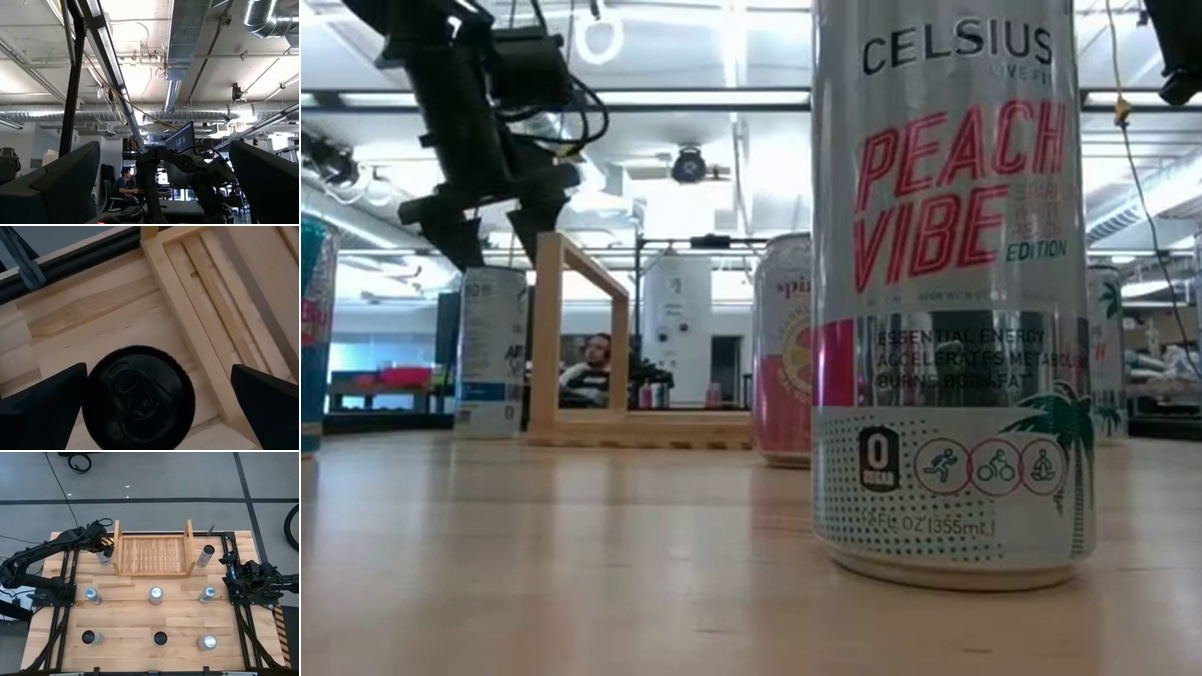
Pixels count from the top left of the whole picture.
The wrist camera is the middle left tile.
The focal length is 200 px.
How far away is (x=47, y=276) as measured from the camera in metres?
0.255

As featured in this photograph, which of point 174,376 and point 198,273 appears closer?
point 174,376

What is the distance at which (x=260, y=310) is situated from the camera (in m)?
0.265

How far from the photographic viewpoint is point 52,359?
24.6 centimetres

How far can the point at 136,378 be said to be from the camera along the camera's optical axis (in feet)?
0.317

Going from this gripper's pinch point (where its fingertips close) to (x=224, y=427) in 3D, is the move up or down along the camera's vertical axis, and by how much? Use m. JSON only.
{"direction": "down", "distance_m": 0.089}

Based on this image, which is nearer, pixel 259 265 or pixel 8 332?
pixel 8 332

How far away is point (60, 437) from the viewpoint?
77mm

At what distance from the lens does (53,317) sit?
0.253m

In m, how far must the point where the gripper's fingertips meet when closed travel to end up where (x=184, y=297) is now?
0.147

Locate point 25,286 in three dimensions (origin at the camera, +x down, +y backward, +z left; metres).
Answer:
(-0.066, -0.252, 0.158)

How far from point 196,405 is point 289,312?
0.173 m

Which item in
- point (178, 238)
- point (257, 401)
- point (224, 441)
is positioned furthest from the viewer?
point (178, 238)

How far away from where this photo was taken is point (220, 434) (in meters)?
0.243

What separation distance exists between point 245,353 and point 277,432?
0.629 feet

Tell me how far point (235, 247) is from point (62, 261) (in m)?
0.231

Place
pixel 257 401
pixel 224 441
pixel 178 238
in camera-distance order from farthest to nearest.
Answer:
pixel 178 238 → pixel 224 441 → pixel 257 401

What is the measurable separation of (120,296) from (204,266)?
11.8cm

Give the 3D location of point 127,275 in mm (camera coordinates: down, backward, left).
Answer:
(-82, -266, 29)

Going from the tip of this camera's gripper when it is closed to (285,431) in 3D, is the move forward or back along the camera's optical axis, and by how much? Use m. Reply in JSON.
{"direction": "back", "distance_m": 0.036}

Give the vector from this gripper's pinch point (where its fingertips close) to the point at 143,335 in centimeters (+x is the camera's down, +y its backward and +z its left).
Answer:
(-2.3, -14.6, 1.7)

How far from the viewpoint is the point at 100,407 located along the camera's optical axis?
0.097 meters

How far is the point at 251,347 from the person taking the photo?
259 millimetres

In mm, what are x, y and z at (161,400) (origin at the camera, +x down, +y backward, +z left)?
(29, -96, -6)

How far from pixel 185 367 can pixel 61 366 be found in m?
0.153

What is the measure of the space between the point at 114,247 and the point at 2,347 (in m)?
0.189
